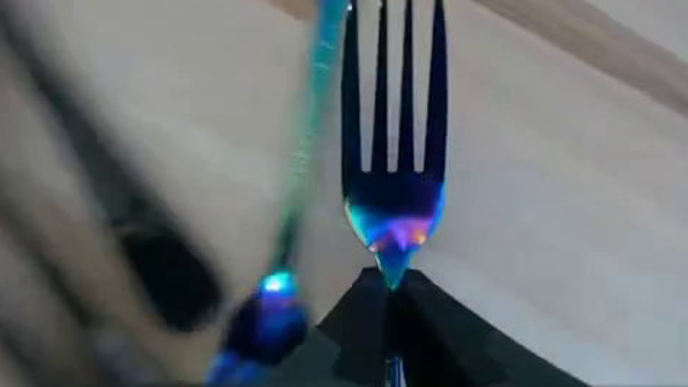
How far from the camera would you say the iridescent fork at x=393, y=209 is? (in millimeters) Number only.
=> 106
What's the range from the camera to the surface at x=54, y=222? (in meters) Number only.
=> 0.124
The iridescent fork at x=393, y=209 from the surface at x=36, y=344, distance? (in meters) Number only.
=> 0.099
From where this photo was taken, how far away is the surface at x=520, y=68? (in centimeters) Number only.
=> 12.4
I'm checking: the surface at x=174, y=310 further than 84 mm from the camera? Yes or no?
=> yes
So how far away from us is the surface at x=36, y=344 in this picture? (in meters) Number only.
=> 0.121
